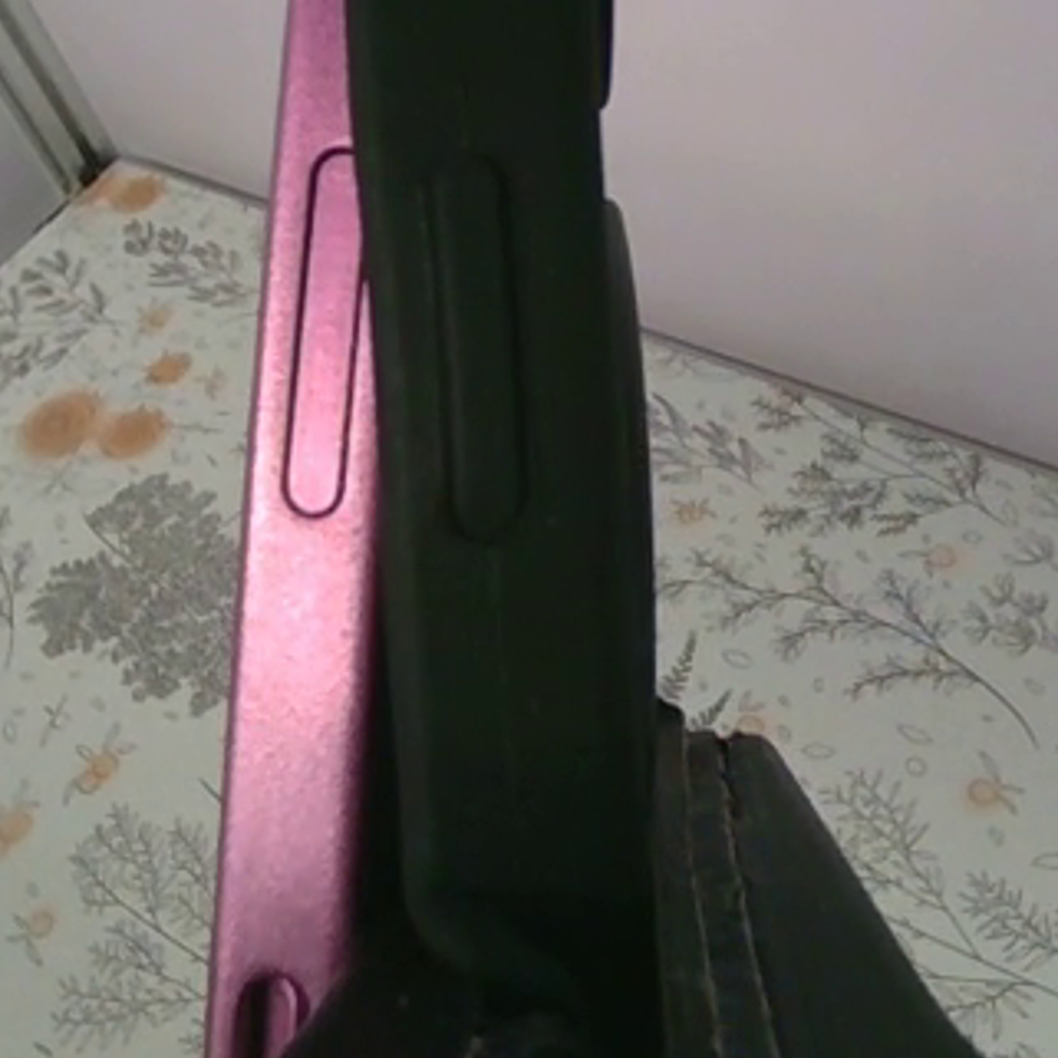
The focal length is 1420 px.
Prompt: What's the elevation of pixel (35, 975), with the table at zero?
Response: 0.0 inches

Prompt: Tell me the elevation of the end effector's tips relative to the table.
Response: 13.8 inches

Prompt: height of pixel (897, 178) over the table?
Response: 4.7 inches

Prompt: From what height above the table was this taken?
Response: 17.4 inches

